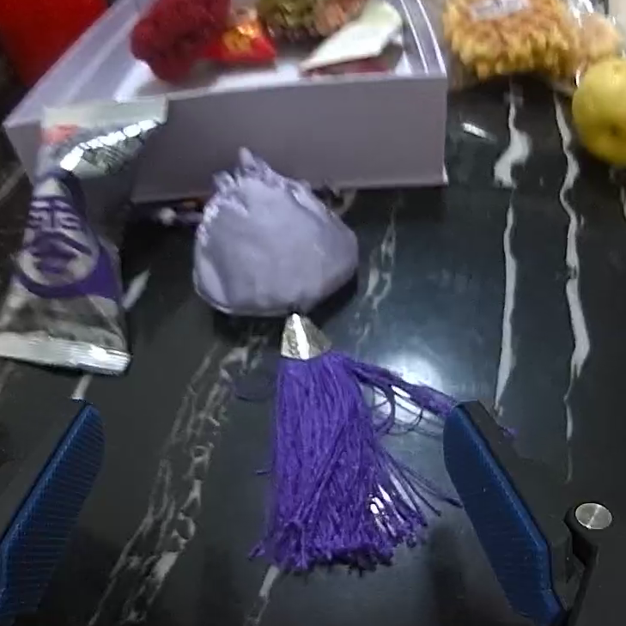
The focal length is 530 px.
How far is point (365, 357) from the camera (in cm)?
18.6
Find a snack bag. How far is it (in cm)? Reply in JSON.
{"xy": [507, 27], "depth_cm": 27.7}
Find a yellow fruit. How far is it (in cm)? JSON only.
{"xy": [619, 108], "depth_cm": 20.4}
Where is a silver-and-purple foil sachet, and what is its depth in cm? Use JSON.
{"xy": [66, 276], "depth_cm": 19.7}
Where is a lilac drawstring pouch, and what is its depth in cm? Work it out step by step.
Position in the image: (273, 245)
Opposite edges: (202, 212), (337, 291)
Size in the image = sqrt((337 - 202)^2 + (291 - 212)^2) = 156 px
Real size ≈ 6.1 cm
Depth = focal length * real size / size in the image = 530 * 6.1 / 156 = 20.7 cm
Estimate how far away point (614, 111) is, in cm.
20.7
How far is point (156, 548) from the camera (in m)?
0.146
